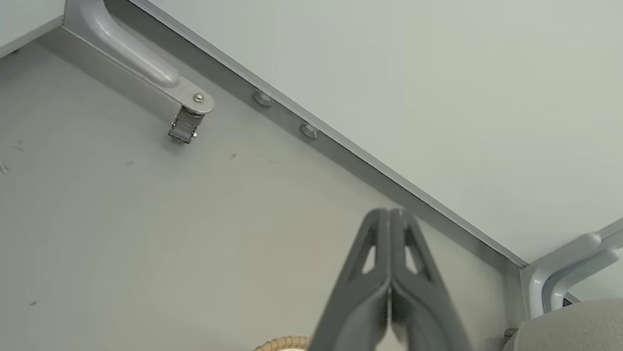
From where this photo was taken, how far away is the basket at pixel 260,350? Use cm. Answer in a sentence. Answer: The basket at pixel 260,350 is at a depth of 37.0 centimeters.
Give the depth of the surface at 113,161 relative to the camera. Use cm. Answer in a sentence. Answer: From where the picture was taken, the surface at 113,161 is about 58.6 centimeters away.
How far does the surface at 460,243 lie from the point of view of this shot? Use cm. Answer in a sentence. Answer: The estimated depth of the surface at 460,243 from the camera is 87.2 centimeters.
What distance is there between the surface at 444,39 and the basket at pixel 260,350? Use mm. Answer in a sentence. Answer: The vector from the surface at 444,39 to the basket at pixel 260,350 has a length of 480 millimeters.
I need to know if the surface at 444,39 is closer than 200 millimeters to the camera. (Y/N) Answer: N
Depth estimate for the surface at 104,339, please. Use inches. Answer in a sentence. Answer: The surface at 104,339 lies at roughly 18.0 inches from the camera.
